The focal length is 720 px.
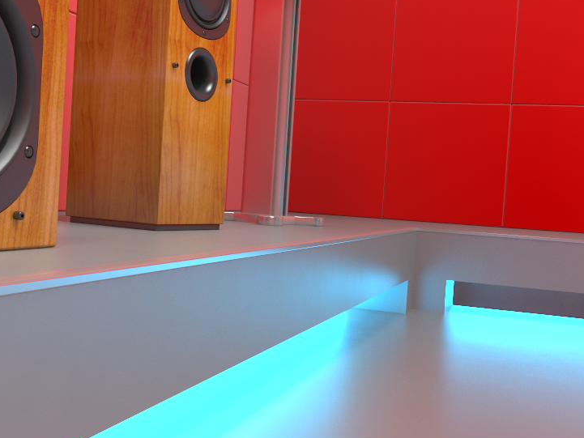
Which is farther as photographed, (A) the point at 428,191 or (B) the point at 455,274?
(A) the point at 428,191

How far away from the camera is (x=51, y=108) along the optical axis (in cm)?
85

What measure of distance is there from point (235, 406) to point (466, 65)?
86.1 inches

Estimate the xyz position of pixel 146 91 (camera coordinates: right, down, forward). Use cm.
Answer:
(-26, -23, 131)

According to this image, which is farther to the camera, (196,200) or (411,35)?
(411,35)

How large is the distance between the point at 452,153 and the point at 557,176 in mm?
425

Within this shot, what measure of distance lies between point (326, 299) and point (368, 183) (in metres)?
1.78

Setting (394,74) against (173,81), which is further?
(394,74)

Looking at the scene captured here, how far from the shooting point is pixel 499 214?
2.89 m

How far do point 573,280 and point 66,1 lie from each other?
5.46 feet

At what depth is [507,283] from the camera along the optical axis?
2.11 metres

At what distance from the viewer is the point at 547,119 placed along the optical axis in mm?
2818

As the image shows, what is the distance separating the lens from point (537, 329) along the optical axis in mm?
1978

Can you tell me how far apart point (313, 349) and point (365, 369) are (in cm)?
18

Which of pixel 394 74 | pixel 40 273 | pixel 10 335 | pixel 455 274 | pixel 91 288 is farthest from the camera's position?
pixel 394 74

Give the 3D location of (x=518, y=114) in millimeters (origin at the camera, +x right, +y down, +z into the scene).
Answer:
(912, -420, 2854)

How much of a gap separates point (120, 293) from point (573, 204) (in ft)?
8.06

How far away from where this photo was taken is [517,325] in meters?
2.01

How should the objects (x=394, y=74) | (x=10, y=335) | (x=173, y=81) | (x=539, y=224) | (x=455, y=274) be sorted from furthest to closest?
(x=394, y=74) → (x=539, y=224) → (x=455, y=274) → (x=173, y=81) → (x=10, y=335)

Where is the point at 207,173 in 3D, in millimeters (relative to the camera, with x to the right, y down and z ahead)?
(-164, -89, 1409)

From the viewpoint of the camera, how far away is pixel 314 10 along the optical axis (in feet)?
10.3

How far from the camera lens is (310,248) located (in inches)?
48.2

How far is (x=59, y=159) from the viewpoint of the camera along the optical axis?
0.87 m
